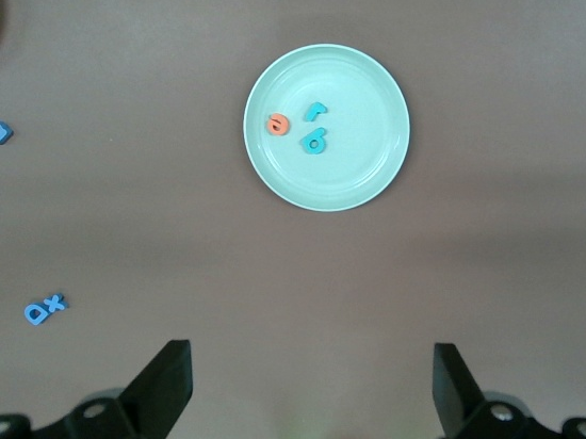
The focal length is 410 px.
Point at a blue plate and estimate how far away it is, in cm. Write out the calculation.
Pixel: (360, 133)
Edges: (327, 44), (327, 210)
Apparent size = 210 - 44 = 166 px
Physical size ≈ 19.9 cm
Distance from the camera = focal length × physical size / apparent size = 410 × 19.9 / 166 = 49.2 cm
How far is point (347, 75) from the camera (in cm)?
49.2
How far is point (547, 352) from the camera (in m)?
0.591
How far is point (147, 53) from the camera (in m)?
0.498
